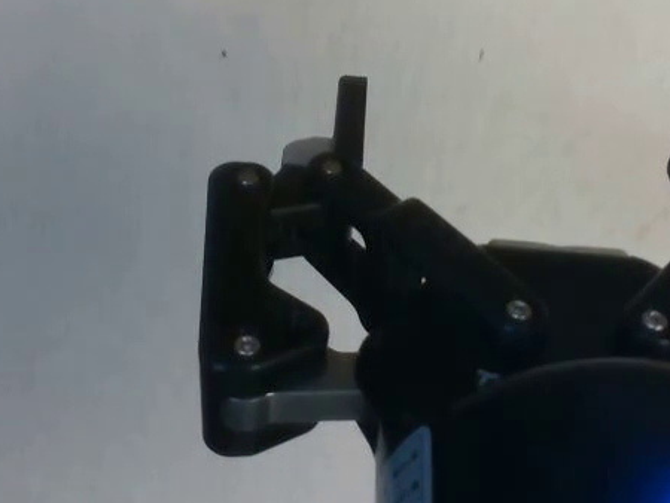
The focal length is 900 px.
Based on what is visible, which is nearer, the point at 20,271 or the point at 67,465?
the point at 20,271

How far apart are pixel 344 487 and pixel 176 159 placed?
9.39 inches

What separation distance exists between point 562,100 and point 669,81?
0.163 feet

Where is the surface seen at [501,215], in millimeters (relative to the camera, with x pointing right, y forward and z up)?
(84, 453, 18)

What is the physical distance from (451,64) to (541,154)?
6.5 cm

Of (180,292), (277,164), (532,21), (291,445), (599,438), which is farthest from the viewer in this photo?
(291,445)

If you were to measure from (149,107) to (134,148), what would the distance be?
0.022m

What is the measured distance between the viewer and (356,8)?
0.397 meters

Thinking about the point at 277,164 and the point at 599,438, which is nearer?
the point at 599,438

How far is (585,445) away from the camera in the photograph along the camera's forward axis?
0.110 meters

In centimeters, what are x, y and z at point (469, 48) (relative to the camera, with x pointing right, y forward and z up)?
(6.1, 40.5, 9.2)

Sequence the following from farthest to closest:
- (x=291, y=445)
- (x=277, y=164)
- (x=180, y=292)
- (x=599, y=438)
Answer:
(x=291, y=445) > (x=180, y=292) > (x=277, y=164) > (x=599, y=438)

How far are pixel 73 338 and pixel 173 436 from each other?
0.282 feet

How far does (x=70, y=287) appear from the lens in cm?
47.8

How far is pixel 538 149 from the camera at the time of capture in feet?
1.420

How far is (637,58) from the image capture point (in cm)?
40.8

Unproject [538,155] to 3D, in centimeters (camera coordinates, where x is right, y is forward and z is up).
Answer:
(9.9, 43.5, 4.7)

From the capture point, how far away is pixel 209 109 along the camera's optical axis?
0.423 metres

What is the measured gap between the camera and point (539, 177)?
441 millimetres

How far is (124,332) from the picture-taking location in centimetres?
49.4

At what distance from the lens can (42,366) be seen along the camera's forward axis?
0.507m

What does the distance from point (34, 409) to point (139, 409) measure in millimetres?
57

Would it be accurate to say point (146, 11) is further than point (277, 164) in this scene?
No
